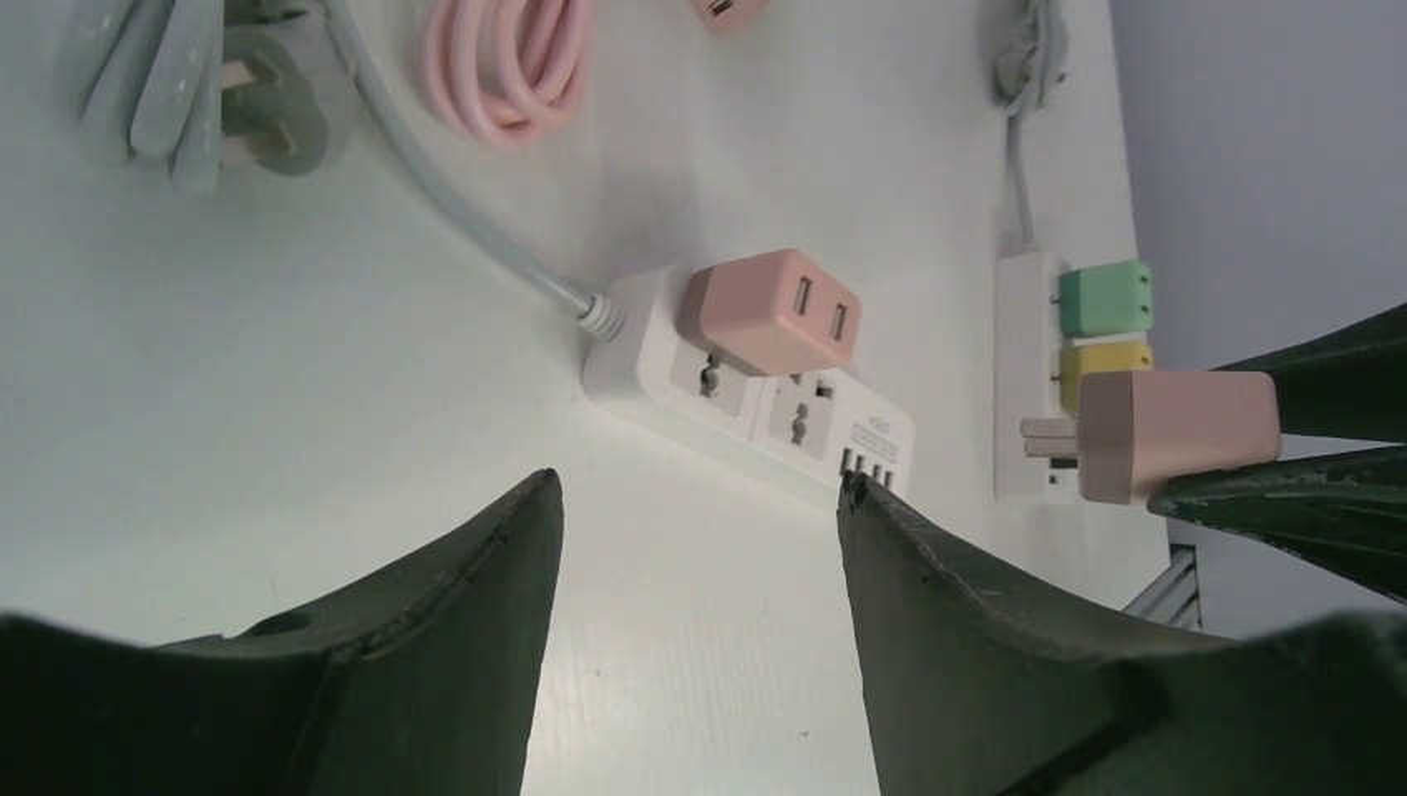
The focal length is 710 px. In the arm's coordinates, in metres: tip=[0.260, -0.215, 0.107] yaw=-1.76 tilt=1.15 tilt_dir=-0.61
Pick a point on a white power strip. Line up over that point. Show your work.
White power strip: at (798, 430)
Where the gripper would land: (487, 484)
Offset right in the picture ≈ 0.113 m
Offset up in the picture ≈ 0.018 m
Picture right, in the arm's axes = (cos(yaw), sin(yaw)) = (cos(-1.76), sin(-1.76)) = (-0.188, -0.982)
Picture up, in the arm's axes = (-sin(yaw), cos(yaw)) = (0.982, -0.188)
Move = offset right × picture right + offset up × picture up = 0.113 × (-0.188, -0.982) + 0.018 × (0.982, -0.188) = (-0.004, -0.114) m
Target = tip + move = (0.260, -0.215) + (-0.004, -0.114) = (0.256, -0.329) m
Distance to move = √((-0.004)² + (-0.114)²) = 0.114 m
Lined up already (within 0.02 m)? 0.114 ≥ 0.02, so no
